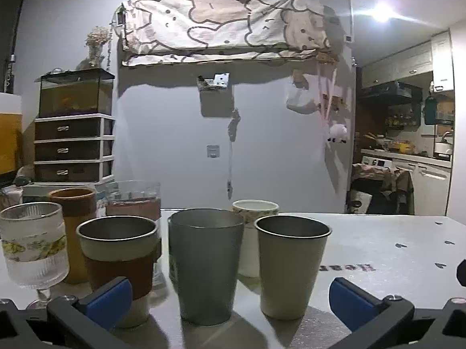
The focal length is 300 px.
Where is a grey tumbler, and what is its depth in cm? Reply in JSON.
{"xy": [206, 263], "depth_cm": 27.5}
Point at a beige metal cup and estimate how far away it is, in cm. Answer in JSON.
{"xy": [291, 270], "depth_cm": 28.7}
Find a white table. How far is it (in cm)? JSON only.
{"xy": [411, 250], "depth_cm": 52.0}
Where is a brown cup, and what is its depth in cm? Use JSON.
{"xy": [70, 198], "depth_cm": 32.8}
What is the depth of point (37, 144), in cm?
104.3
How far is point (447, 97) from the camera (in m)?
1.891
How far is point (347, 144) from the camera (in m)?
1.315
